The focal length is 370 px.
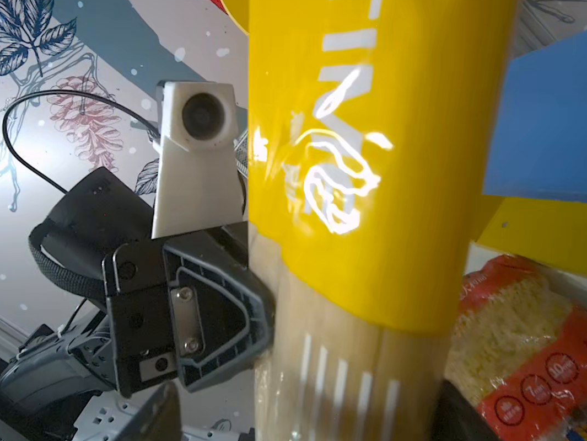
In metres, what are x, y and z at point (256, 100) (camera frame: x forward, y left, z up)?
(0.115, 0.011, 0.035)

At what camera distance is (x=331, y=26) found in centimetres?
7.4

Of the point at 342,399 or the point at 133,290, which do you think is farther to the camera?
the point at 133,290

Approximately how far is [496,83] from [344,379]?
6.4cm

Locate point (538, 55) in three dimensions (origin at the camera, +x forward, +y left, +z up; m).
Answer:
(0.428, -0.299, 0.187)

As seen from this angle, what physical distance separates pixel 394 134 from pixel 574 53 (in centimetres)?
44.0

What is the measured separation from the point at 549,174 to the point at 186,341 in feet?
1.010

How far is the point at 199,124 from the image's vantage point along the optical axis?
18.8 centimetres

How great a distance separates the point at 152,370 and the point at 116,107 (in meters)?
0.595

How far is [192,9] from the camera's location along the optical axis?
0.643m

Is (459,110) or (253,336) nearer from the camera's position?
(459,110)

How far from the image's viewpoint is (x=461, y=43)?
59mm

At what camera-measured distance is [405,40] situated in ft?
0.203

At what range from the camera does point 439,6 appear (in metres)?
0.059

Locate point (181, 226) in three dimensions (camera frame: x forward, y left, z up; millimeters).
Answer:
(200, 59, -2)

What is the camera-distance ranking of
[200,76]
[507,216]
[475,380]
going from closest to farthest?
[475,380]
[507,216]
[200,76]

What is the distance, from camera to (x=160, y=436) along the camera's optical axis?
0.085 metres

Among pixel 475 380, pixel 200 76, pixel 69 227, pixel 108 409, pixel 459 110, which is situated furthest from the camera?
pixel 200 76

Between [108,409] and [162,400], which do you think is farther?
[108,409]

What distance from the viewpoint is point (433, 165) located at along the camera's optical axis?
0.214ft

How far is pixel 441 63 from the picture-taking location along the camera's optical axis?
0.199 feet

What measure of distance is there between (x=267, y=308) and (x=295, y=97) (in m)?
0.065

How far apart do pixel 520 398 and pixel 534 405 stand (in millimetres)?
11
